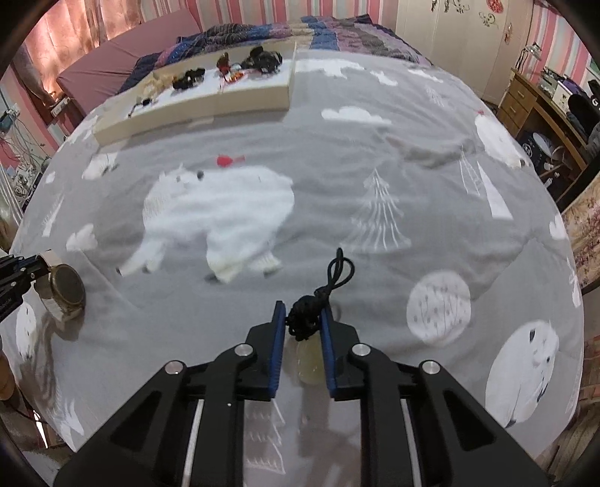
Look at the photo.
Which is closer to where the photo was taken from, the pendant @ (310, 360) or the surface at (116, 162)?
pendant @ (310, 360)

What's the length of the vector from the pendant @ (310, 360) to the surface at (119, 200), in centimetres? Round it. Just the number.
25

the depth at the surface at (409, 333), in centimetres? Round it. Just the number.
13

